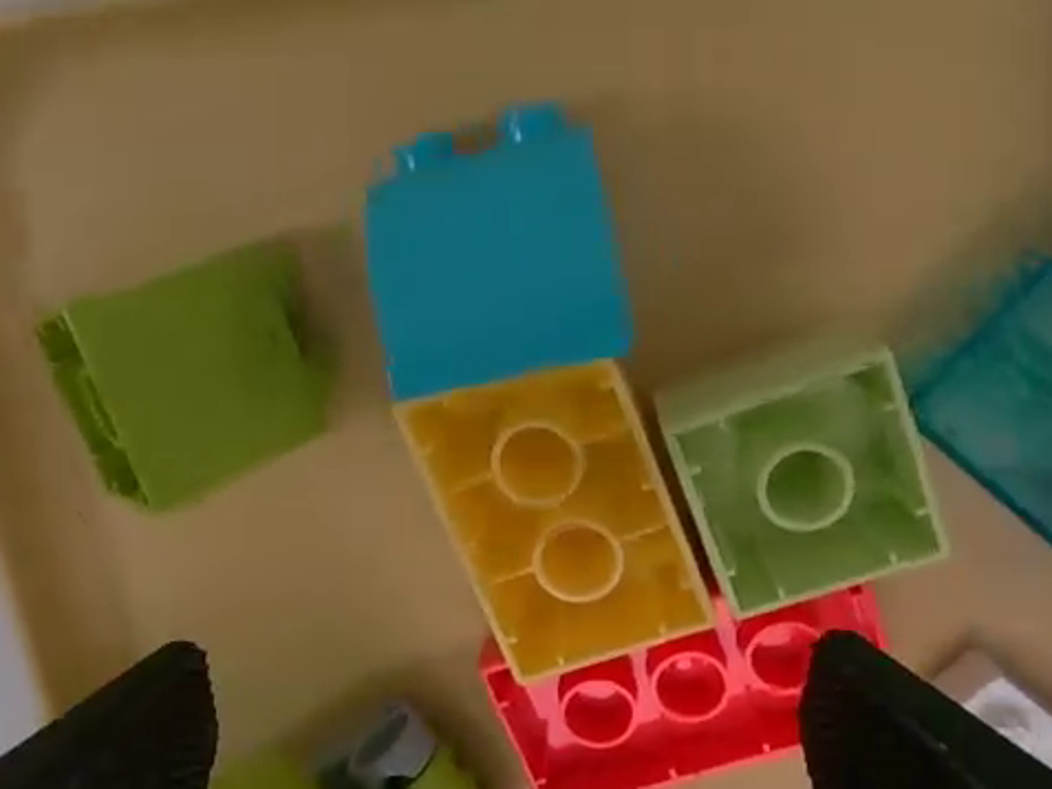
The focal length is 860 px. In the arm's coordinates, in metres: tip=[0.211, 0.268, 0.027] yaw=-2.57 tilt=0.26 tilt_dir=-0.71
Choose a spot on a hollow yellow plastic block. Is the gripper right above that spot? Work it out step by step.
Hollow yellow plastic block: at (530, 461)
Going straight down, the gripper lands at: (529, 543)
Error right in the picture: about 0.000 m
Error up in the picture: about 0.013 m
Picture right, in the arm's axes = (cos(yaw), sin(yaw)) = (cos(-2.57), sin(-2.57)) = (-0.841, -0.541)
Picture up, in the arm's axes = (-sin(yaw), cos(yaw)) = (0.541, -0.841)
Move = error right * picture right + error up * picture up = 0.000 * (-0.841, -0.541) + 0.013 * (0.541, -0.841) = (0.007, -0.011) m
New position = tip + move = (0.211, 0.268) + (0.007, -0.011) = (0.218, 0.257) m
Distance to move = sqrt(0.007^2 + (-0.011)^2) = 0.013 m
Lined up (within 0.02 m)? 0.013 < 0.02, so yes
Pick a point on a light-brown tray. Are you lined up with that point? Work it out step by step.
Light-brown tray: at (226, 34)
Going straight down, the gripper lands at: (529, 543)
Error right in the picture: about -0.051 m
Error up in the picture: about 0.079 m
Picture right, in the arm's axes = (cos(yaw), sin(yaw)) = (cos(-2.57), sin(-2.57)) = (-0.841, -0.541)
Picture up, in the arm's axes = (-sin(yaw), cos(yaw)) = (0.541, -0.841)
Move = error right * picture right + error up * picture up = -0.051 * (-0.841, -0.541) + 0.079 * (0.541, -0.841) = (0.086, -0.039) m
New position = tip + move = (0.211, 0.268) + (0.086, -0.039) = (0.297, 0.229) m
Distance to move = sqrt(0.086^2 + (-0.039)^2) = 0.094 m
Lined up (within 0.02 m)? 0.094 >= 0.02, so no
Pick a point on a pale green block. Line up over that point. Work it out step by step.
Pale green block: at (746, 448)
Going straight down, the gripper lands at: (529, 543)
Error right in the picture: about 0.033 m
Error up in the picture: about 0.016 m
Picture right, in the arm's axes = (cos(yaw), sin(yaw)) = (cos(-2.57), sin(-2.57)) = (-0.841, -0.541)
Picture up, in the arm's axes = (-sin(yaw), cos(yaw)) = (0.541, -0.841)
Move = error right * picture right + error up * picture up = 0.033 * (-0.841, -0.541) + 0.016 * (0.541, -0.841) = (-0.019, -0.031) m
New position = tip + move = (0.211, 0.268) + (-0.019, -0.031) = (0.192, 0.237) m
Distance to move = sqrt((-0.019)^2 + (-0.031)^2) = 0.036 m
Lined up before moving (within 0.02 m)? 0.036 >= 0.02, so no
